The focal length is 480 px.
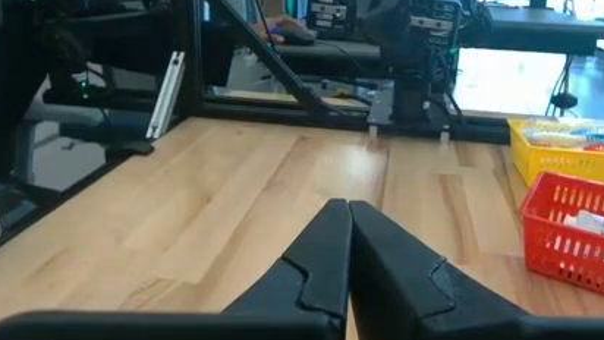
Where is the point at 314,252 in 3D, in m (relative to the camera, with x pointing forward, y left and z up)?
(0.077, -0.002, -0.013)

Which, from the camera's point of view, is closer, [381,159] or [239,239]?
[239,239]

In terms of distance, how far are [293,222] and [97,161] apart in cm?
30.3

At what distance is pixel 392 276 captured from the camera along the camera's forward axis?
2.75 inches

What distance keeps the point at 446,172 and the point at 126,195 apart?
0.387 metres

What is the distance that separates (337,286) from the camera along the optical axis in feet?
0.220

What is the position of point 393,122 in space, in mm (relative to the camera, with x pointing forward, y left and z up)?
(718, -140, 73)

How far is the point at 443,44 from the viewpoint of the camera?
1.781 ft

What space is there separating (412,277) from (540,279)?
39.1 centimetres

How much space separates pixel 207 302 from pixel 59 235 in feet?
0.591

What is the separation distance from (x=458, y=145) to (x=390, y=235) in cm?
64.4

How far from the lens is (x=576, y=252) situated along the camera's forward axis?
0.379 m

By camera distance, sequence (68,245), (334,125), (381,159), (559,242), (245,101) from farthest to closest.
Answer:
(245,101) → (334,125) → (381,159) → (68,245) → (559,242)

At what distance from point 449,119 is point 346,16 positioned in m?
0.257

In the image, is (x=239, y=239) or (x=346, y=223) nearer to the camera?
(x=346, y=223)

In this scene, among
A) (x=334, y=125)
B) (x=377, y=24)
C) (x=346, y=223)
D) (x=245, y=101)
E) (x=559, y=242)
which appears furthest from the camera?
(x=245, y=101)

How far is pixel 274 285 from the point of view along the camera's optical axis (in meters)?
0.067

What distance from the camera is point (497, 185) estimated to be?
1.880ft

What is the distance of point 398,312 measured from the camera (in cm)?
6.6

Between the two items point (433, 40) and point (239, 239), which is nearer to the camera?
point (239, 239)

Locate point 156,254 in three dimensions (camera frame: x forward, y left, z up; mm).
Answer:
(429, 129, -74)

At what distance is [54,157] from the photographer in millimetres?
644

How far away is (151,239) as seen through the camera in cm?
45.1
